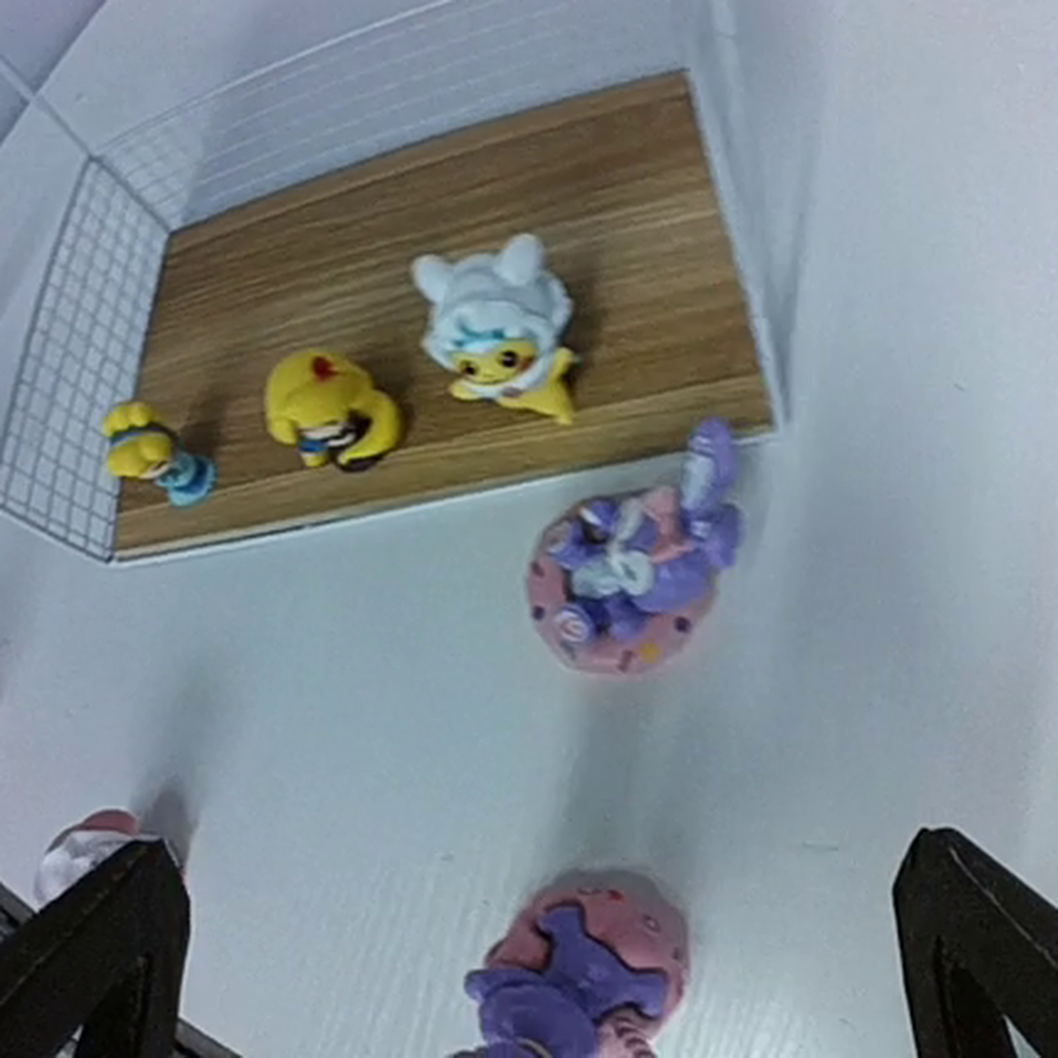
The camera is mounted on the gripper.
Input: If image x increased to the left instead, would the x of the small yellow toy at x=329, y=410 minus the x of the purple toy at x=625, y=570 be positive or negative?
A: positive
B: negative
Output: A: positive
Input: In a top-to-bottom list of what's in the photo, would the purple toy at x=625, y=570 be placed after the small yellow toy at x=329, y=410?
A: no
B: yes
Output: B: yes
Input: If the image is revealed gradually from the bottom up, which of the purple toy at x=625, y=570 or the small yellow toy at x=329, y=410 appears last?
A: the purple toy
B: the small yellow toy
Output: B: the small yellow toy
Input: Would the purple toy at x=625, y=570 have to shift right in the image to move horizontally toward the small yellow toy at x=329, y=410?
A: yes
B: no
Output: B: no
